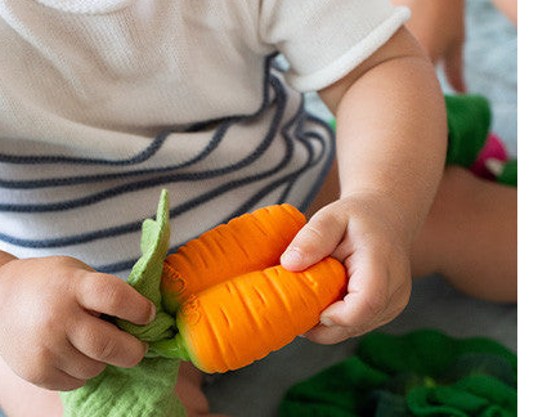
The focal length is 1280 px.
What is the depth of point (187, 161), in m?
0.67
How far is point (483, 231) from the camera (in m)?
0.75
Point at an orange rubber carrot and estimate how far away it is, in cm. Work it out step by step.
Position in the image: (256, 313)
Edge pixels: (183, 344), (345, 274)
Size in pixels = √((345 - 183)² + (344 - 274)²) = 176 px
Actual size ≈ 7.2 cm
Depth = focal length · actual size / size in pixels = 1280 · 7.2 / 176 = 52.4 cm
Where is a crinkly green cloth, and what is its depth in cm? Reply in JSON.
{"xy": [134, 402], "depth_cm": 56.8}
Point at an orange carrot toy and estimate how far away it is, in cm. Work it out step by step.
Position in the image: (243, 291)
Edge pixels: (161, 342), (331, 258)
Size in pixels = √((331 - 161)² + (342 - 258)²) = 190 px
Actual size ≈ 7.8 cm
Depth = focal length · actual size / size in pixels = 1280 · 7.8 / 190 = 52.5 cm
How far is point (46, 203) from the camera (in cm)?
65.8
